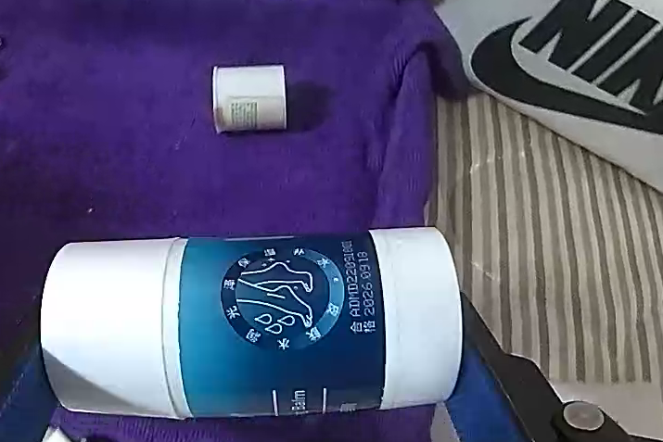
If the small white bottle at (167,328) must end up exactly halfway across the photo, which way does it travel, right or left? right
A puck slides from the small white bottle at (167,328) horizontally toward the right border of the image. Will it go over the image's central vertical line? yes
